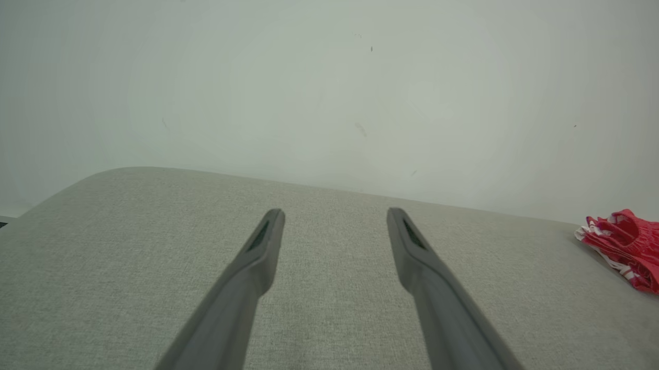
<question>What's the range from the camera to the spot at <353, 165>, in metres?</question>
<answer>Close to 0.625 metres.</answer>
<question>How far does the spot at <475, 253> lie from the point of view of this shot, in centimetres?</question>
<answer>Around 33.2 centimetres.</answer>
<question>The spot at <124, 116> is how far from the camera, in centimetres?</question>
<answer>Depth: 52.0 centimetres.</answer>
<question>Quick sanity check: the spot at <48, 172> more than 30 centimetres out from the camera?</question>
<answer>Yep.</answer>
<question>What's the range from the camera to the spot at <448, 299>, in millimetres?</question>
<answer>It's about 66 millimetres away.</answer>
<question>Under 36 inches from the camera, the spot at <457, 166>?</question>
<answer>Yep.</answer>
